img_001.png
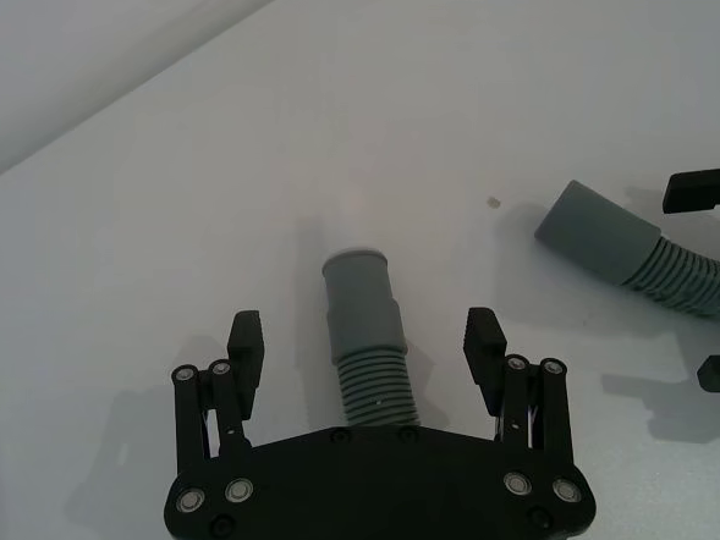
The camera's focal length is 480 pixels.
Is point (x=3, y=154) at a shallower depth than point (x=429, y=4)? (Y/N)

Y

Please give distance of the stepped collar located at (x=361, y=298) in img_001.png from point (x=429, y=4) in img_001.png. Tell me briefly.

The distance is about 20.9cm.

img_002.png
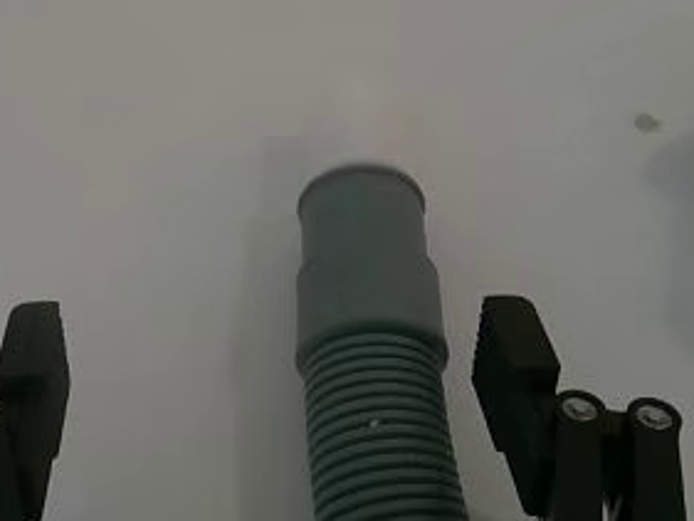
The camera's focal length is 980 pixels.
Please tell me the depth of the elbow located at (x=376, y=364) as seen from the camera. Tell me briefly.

It's 16.2cm away.

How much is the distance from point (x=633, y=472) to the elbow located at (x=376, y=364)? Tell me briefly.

Roughly 4.5cm in a straight line.

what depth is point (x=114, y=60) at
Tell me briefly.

Roughly 22.7cm from the viewpoint.

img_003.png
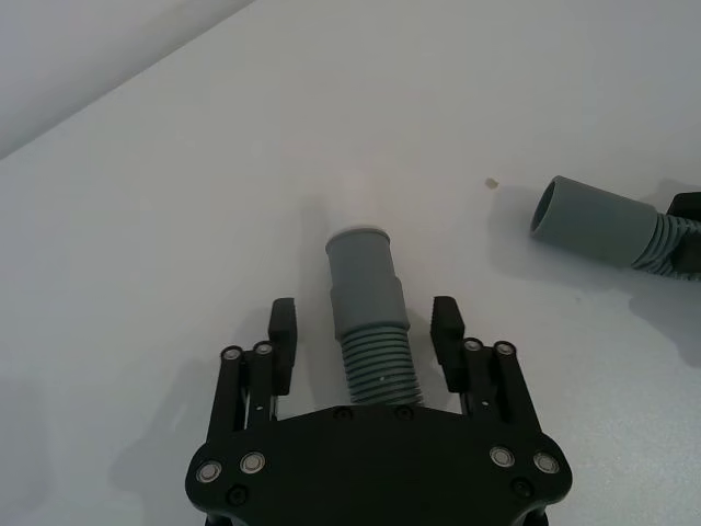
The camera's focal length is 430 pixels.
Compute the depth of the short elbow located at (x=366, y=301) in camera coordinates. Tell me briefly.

Its depth is about 15.5cm.

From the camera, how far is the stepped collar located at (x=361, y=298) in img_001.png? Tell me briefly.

It's about 16.9cm away.

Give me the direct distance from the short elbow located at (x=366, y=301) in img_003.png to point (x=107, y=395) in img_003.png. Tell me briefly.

Approximately 9.1cm.

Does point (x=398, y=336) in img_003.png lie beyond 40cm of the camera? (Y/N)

N

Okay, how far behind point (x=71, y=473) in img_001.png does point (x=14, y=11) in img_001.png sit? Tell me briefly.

by 5.4cm

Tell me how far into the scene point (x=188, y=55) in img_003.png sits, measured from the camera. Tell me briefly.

20.9cm or so.

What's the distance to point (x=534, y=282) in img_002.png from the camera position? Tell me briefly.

Around 20.6cm.

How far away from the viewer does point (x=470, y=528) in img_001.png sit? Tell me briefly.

Roughly 9.0cm from the viewpoint.

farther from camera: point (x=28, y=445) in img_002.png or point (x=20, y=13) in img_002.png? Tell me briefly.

Looks like point (x=20, y=13) in img_002.png.

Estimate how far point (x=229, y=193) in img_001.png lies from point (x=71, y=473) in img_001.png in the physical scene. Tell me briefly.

It comes to 11.5cm.

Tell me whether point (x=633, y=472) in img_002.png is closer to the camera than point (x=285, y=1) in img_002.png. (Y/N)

Y

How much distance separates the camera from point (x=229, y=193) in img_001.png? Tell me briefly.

Maybe 20.1cm.

